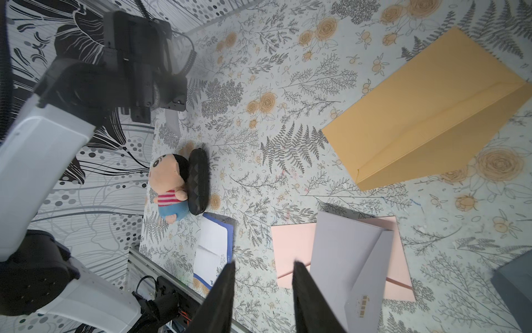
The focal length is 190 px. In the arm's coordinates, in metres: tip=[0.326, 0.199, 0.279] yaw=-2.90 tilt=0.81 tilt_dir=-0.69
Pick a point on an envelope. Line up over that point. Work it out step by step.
Envelope: pixel (416, 128)
Where the gripper would land: (346, 222)
Gap right in the picture ≈ 0.102 m
Gap up in the picture ≈ 0.130 m
Picture right, in the arm's axes = (cos(yaw), sin(yaw)) = (cos(-2.90), sin(-2.90)) = (-0.971, -0.239)
Picture up, in the arm's axes = (-sin(yaw), cos(yaw)) = (0.239, -0.971)
Move = gap right · picture right + gap up · picture up = 0.102 · (-0.971, -0.239) + 0.130 · (0.239, -0.971) = (-0.068, -0.151) m
Target = tip + move = (0.326, 0.199) + (-0.068, -0.151) = (0.258, 0.048) m
Length of the move = √((-0.068)² + (-0.151)²) = 0.166 m
Lined up already (within 0.02 m)? 0.166 ≥ 0.02, so no
